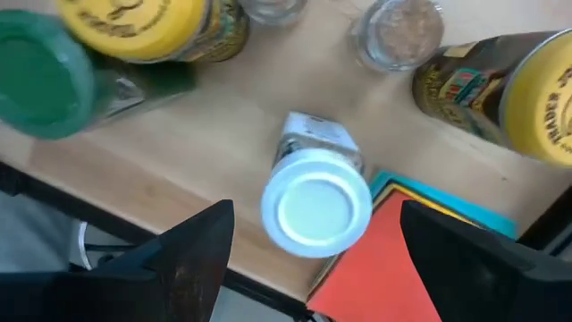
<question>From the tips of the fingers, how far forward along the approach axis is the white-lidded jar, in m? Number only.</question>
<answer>0.007</answer>
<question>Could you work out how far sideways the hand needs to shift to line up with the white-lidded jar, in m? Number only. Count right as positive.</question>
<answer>-0.001</answer>
